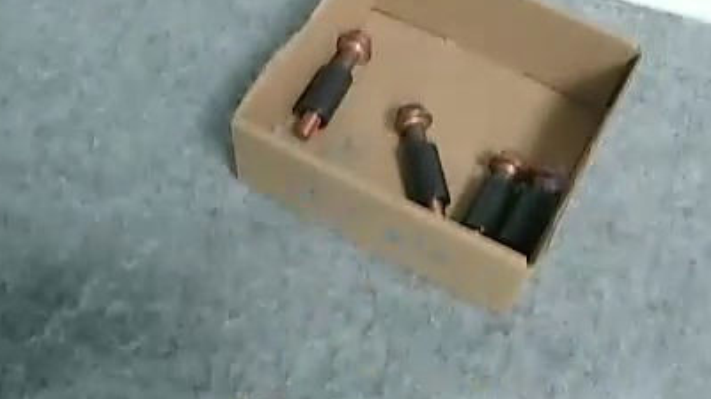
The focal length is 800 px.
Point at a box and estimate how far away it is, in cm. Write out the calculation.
Position in the image: (367, 217)
Edges: (288, 41), (574, 183)
Size in the image = √((574 − 288)² + (183 − 41)²) = 319 px
Physical size ≈ 15.9 cm
Distance = focal length × physical size ÷ size in the image = 800 × 15.9 ÷ 319 = 39.9 cm
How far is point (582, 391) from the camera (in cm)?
37.1
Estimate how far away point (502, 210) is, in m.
0.396
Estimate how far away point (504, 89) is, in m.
0.446
